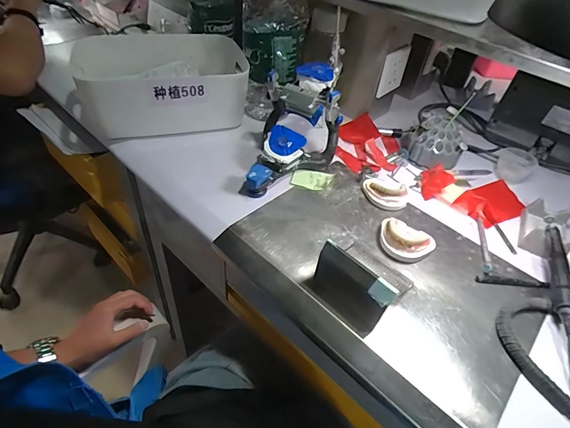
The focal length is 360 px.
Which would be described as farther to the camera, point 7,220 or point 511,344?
point 7,220

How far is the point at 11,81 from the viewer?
812mm

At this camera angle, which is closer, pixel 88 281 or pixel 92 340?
pixel 92 340

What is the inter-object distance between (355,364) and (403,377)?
54mm

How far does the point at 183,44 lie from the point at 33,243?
1.08 m

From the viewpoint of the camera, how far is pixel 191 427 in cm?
40.6

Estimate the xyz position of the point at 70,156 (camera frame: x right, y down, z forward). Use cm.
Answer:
(-42.5, -11.5, 70.6)

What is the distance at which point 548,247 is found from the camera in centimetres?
51.5

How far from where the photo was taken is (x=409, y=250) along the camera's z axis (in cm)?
49.7

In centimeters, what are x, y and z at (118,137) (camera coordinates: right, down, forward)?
(-30.6, -14.0, 65.6)

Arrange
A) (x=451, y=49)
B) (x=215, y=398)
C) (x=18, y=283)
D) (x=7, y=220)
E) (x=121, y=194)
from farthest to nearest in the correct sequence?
1. (x=18, y=283)
2. (x=7, y=220)
3. (x=451, y=49)
4. (x=121, y=194)
5. (x=215, y=398)

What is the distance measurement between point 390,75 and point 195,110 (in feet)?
1.25

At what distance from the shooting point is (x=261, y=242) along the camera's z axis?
1.678ft

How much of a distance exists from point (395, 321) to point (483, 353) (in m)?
0.10

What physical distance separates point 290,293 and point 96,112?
0.46 metres

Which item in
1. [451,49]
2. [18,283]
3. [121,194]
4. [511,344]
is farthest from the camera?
[18,283]

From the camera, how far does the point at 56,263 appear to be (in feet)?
4.56

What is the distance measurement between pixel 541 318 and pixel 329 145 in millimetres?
395

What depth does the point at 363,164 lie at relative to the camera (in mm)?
660

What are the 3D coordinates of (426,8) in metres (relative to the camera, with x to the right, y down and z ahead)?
(0.224, -0.325, 0.565)

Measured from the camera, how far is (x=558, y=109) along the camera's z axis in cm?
67.8

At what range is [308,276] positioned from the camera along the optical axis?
0.48m

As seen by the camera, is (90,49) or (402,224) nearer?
(402,224)
